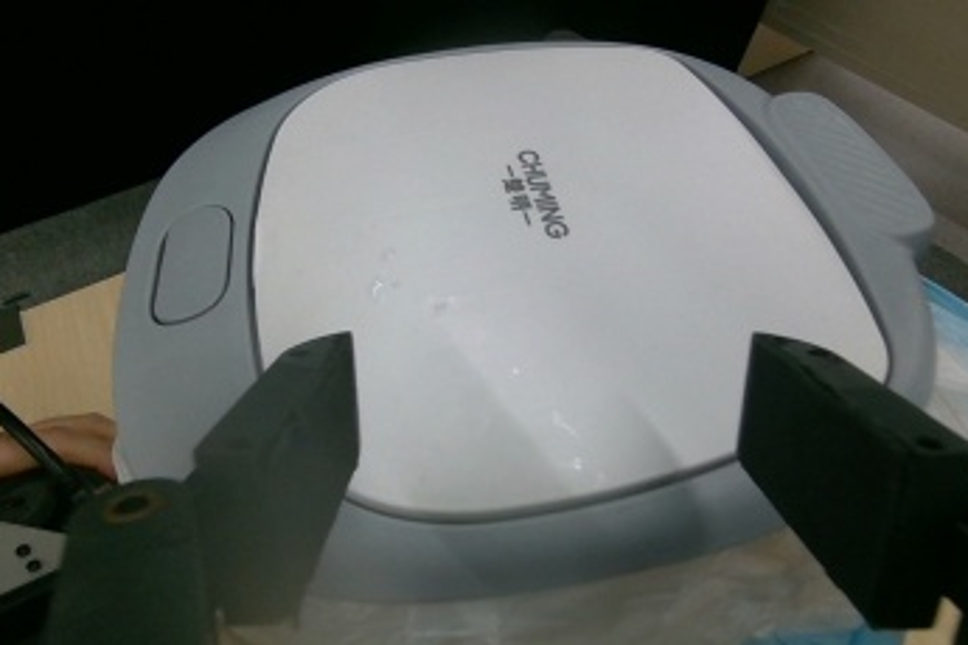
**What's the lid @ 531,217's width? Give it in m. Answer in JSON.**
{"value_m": 0.146}

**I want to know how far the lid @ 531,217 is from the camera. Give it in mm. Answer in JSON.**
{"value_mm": 163}

